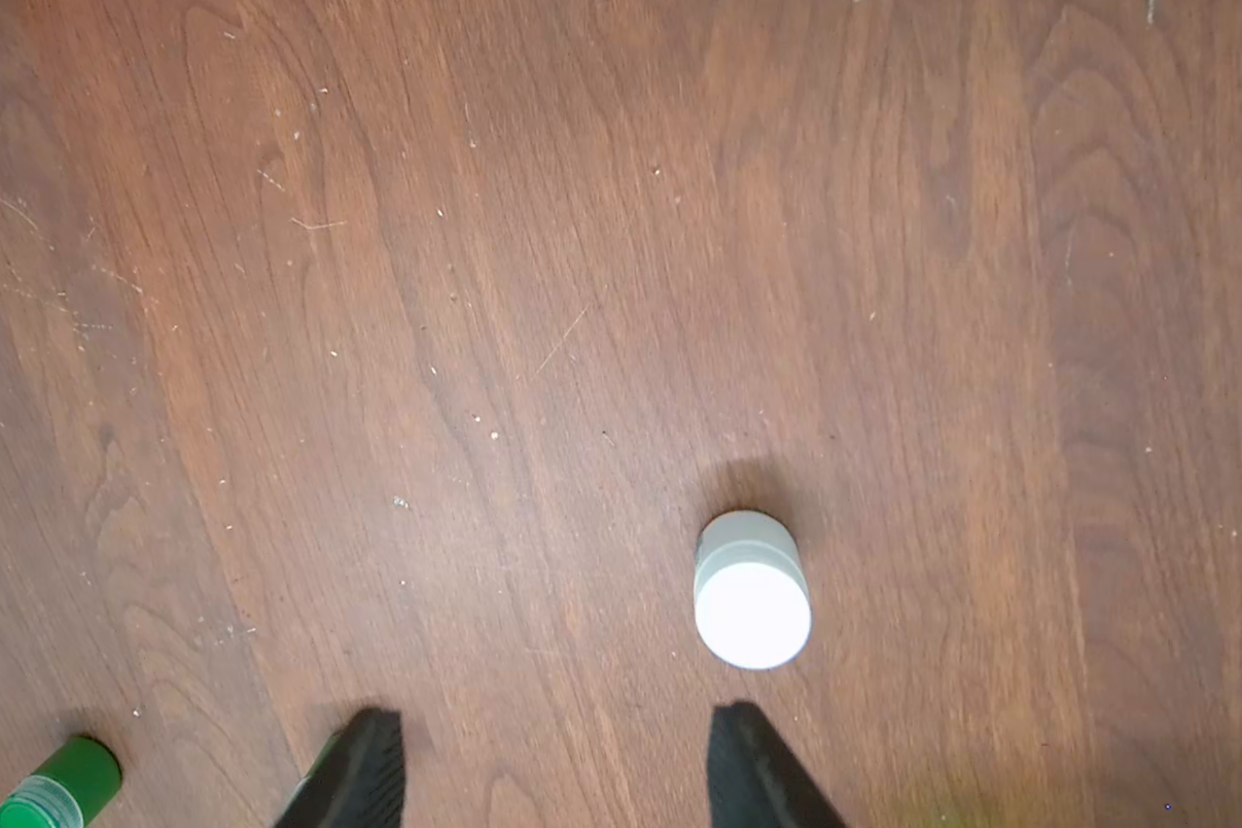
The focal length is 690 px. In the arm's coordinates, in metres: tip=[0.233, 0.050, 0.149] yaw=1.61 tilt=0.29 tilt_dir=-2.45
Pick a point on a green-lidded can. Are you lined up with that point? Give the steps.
Green-lidded can: pixel (58, 803)
Spot straight below the gripper: (649, 420)
Error right in the image ~ -0.243 m
Error up in the image ~ -0.170 m
Image right, in the arm's axes = (cos(yaw), sin(yaw)) = (cos(1.61), sin(1.61)) = (-0.039, 0.999)
Image up, in the arm's axes = (-sin(yaw), cos(yaw)) = (-0.999, -0.039)
Move = error right * image right + error up * image up = -0.243 * (-0.039, 0.999) + (-0.170) * (-0.999, -0.039) = (0.179, -0.236) m
Target = tip + move = (0.233, 0.050) + (0.179, -0.236) = (0.412, -0.186) m
Distance to move = sqrt(0.179**2 + (-0.236)**2) = 0.296 m
Lined up (within 0.02 m)? 0.296 >= 0.02, so no
